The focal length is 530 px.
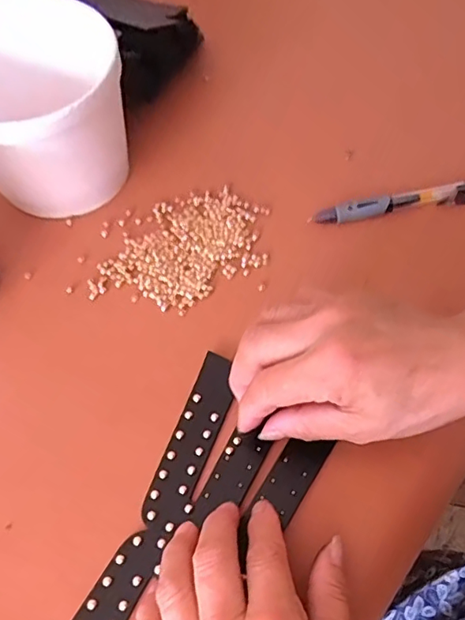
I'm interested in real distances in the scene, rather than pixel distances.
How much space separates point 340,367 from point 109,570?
0.156 meters

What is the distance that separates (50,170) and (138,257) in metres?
0.068

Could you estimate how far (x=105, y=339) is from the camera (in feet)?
1.180

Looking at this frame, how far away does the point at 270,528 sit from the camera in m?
0.237

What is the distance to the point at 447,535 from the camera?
908 mm

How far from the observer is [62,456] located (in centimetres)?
31.2

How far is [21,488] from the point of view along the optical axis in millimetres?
303

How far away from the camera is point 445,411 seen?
9.31 inches

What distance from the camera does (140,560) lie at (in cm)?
26.2

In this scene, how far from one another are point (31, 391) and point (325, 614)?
220mm

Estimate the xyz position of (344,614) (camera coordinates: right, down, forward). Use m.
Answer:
(0.048, 0.135, 0.206)

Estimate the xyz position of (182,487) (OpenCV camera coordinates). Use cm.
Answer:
(-2.7, 9.8, 28.4)

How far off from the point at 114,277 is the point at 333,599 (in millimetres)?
257

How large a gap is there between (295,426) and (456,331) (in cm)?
9.3

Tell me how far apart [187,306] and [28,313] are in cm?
9.9

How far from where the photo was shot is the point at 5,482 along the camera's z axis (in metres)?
0.308

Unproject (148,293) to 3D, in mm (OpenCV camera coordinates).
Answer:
(-50, -3, 379)

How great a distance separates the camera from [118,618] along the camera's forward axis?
244 mm
